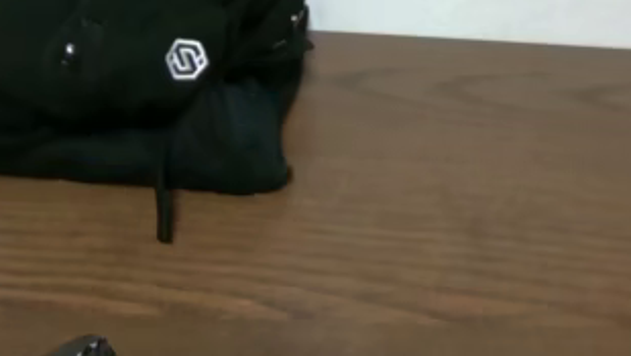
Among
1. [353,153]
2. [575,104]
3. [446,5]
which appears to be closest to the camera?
[353,153]

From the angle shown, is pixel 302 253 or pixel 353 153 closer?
pixel 302 253

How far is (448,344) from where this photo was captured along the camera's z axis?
311 millimetres

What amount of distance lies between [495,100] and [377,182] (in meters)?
0.146

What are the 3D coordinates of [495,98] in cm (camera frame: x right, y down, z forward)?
(14.3, -6.3, 50.6)

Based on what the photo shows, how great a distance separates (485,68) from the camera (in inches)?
21.69

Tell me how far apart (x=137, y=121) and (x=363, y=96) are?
18.5 cm

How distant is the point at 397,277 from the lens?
1.142ft

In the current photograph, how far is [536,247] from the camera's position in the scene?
0.364 metres

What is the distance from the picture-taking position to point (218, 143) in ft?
1.270

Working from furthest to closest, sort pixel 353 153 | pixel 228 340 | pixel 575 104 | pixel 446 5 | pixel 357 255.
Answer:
pixel 446 5 → pixel 575 104 → pixel 353 153 → pixel 357 255 → pixel 228 340

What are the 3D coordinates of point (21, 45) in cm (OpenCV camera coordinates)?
(-15.4, -7.1, 37.7)

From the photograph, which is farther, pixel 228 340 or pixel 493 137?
pixel 493 137

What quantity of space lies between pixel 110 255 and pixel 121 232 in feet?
0.061

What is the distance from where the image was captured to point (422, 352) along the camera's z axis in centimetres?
30.8

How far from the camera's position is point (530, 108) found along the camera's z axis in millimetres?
494

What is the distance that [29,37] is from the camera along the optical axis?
0.377 metres

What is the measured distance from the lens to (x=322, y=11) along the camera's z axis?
605 millimetres

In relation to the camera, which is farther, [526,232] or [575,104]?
[575,104]

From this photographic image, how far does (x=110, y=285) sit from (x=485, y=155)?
0.797 ft

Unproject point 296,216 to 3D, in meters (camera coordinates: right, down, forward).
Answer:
(-0.009, 0.022, 0.391)

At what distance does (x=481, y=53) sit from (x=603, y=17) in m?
0.124

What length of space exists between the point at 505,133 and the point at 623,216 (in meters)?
0.110
